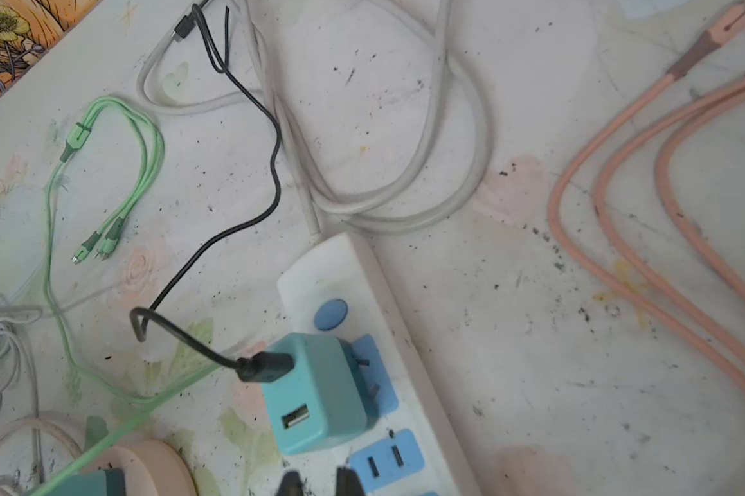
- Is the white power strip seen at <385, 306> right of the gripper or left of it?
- right
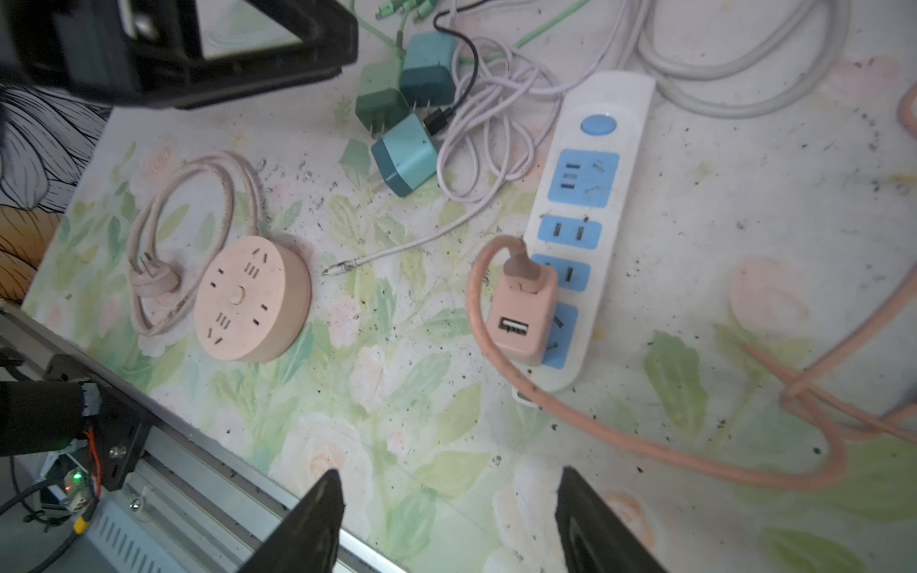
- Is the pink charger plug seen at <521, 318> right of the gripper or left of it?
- right
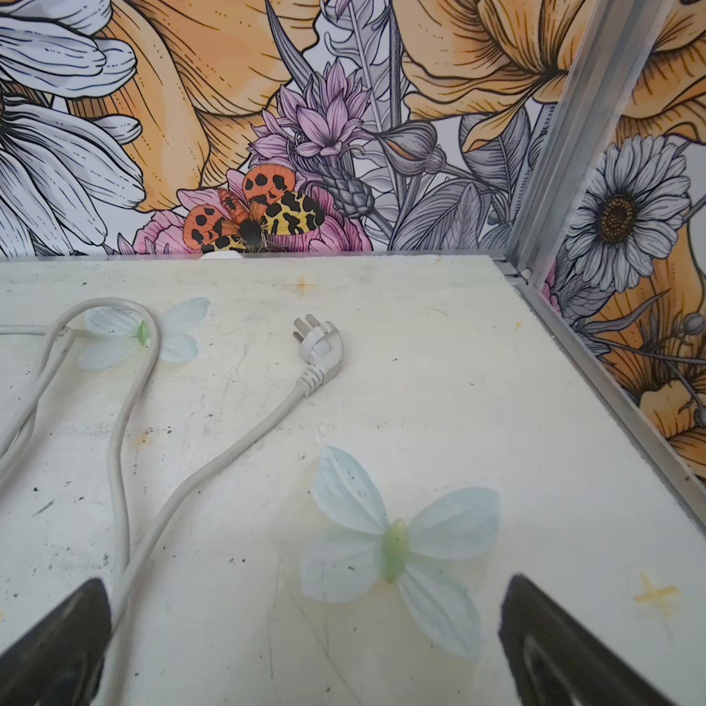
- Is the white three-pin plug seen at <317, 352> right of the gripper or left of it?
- right
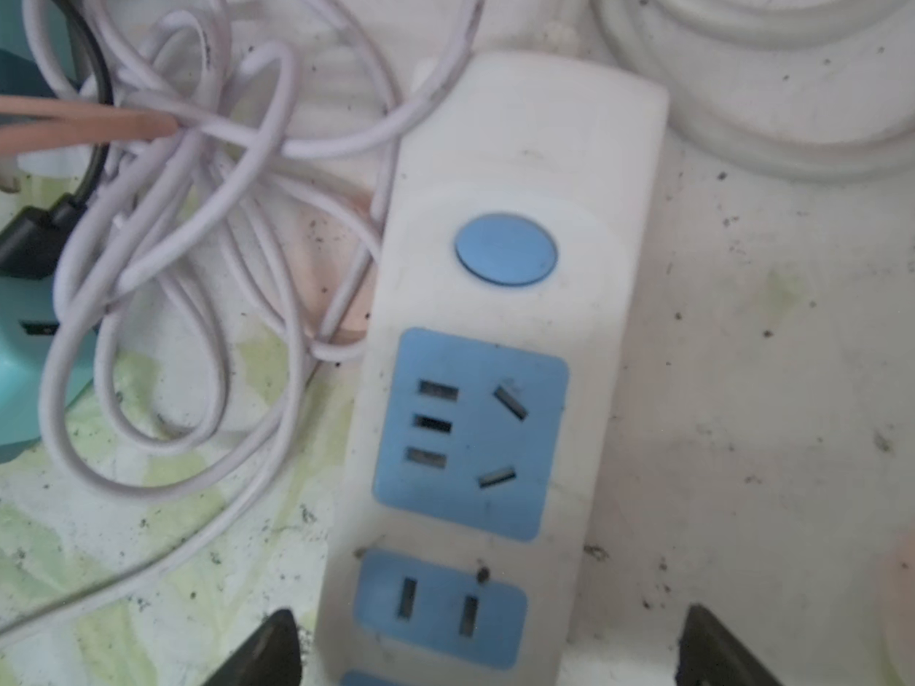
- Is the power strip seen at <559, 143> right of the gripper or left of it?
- right
